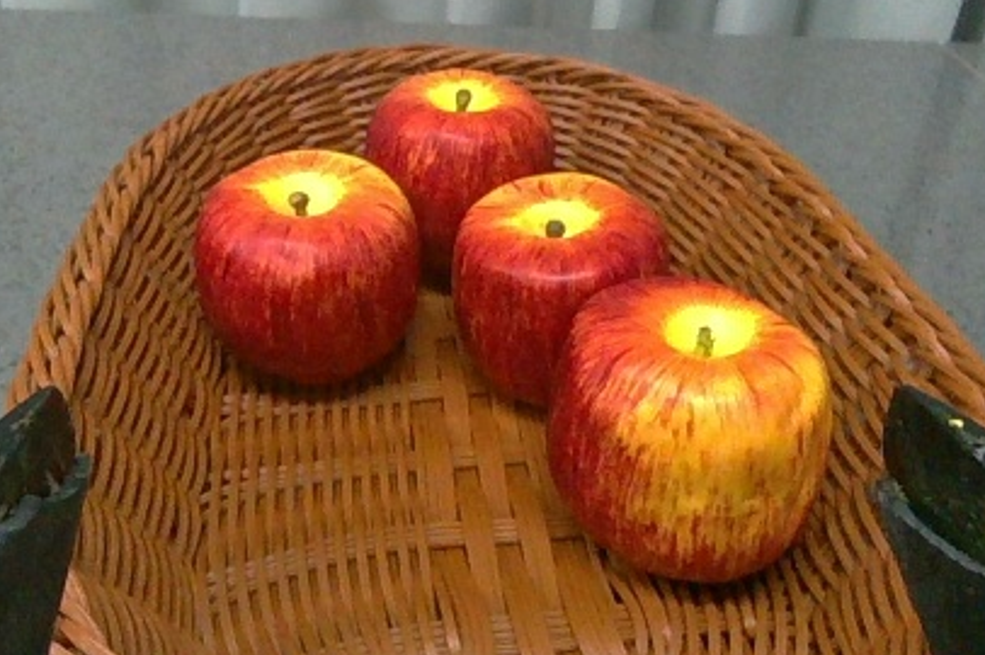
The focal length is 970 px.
The end effector points straight at the apple basket seen at <352, 573> after shifting 0.014m to the left and 0.137m down.
Depth-wise, along the approach, the apple basket seen at <352, 573> lies in front of the fingers by 0.088m.
